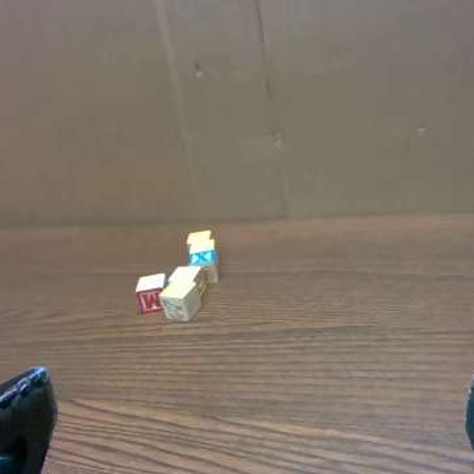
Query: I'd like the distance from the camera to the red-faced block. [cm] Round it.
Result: approximately 47 cm
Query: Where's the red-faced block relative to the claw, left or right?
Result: left
